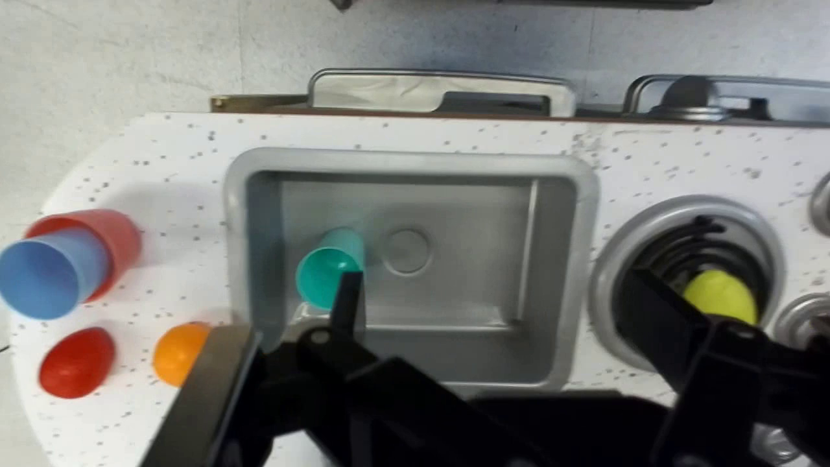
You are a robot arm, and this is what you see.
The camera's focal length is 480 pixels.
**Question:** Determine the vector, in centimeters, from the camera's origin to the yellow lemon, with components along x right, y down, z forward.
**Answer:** (19.1, 4.0, 29.7)

